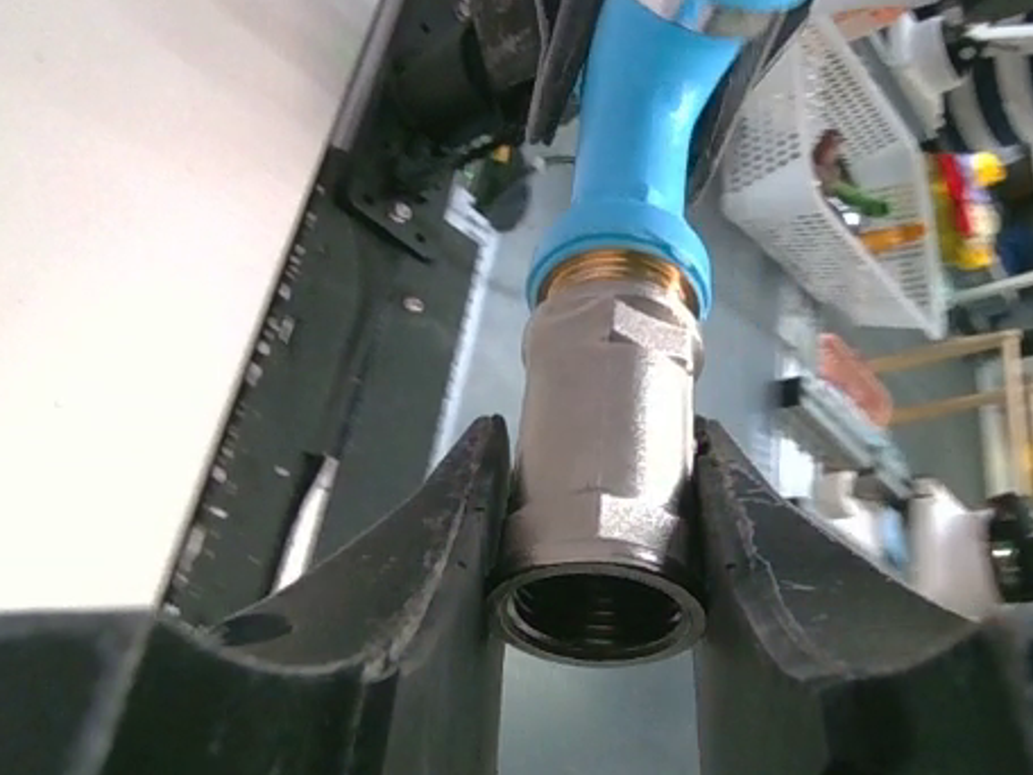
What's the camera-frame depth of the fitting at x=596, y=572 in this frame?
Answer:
~10.9 cm
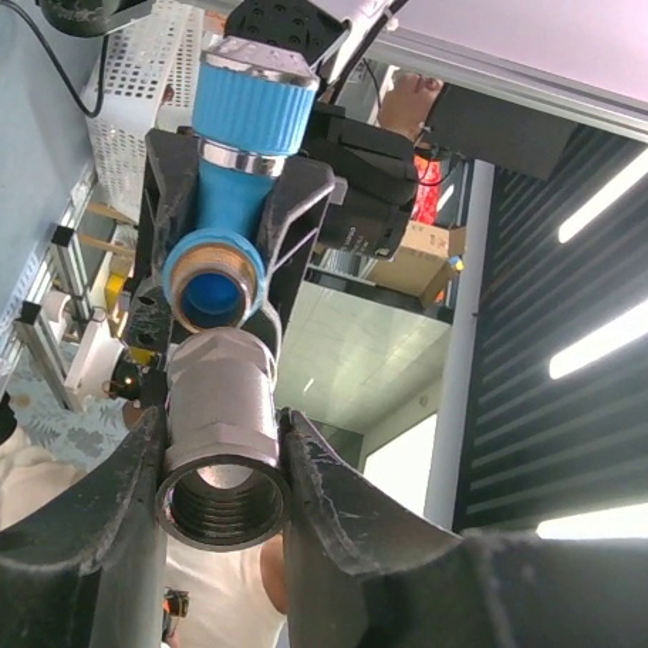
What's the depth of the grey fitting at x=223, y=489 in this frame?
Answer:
~12.2 cm
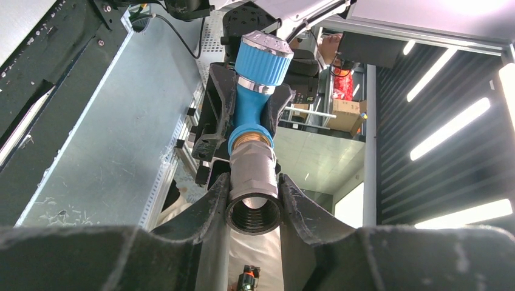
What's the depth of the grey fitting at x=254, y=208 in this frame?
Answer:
~12.9 cm
